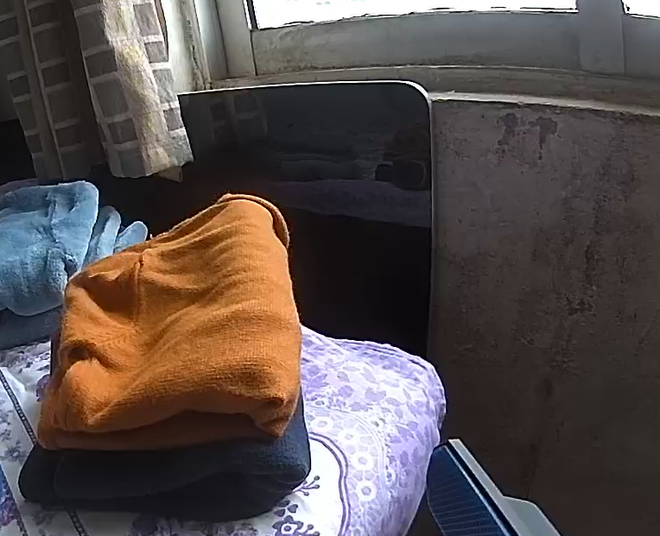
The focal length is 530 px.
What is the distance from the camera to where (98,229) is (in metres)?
0.541

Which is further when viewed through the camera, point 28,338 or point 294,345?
point 28,338

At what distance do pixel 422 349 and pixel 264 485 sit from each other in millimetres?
445

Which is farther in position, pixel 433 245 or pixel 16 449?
pixel 433 245

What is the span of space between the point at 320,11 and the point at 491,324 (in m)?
0.501

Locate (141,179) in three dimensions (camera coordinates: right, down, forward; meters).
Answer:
(-0.269, -0.131, 0.727)

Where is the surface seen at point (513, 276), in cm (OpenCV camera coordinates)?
(21.5, 0.8, 59.4)

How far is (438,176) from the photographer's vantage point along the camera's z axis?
0.589 metres

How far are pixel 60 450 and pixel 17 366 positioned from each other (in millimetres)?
204

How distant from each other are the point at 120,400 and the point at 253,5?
700 millimetres

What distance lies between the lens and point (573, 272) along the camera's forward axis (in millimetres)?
556

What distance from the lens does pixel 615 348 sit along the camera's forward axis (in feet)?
1.837

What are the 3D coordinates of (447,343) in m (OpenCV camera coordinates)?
(0.153, 0.094, 0.671)

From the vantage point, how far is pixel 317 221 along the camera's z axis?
2.312ft

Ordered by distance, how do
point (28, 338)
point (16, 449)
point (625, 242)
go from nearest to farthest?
point (16, 449)
point (28, 338)
point (625, 242)

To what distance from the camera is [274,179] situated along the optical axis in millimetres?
714

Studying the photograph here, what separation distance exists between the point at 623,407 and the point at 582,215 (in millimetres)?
249

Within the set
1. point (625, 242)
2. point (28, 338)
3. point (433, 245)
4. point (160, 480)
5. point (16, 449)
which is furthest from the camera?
point (433, 245)

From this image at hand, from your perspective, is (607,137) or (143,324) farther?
(607,137)

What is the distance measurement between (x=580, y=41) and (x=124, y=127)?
0.549 m

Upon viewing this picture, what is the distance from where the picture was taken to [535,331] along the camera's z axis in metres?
0.606

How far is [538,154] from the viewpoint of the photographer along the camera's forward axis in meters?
0.527

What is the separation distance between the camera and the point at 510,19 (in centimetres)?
58.5
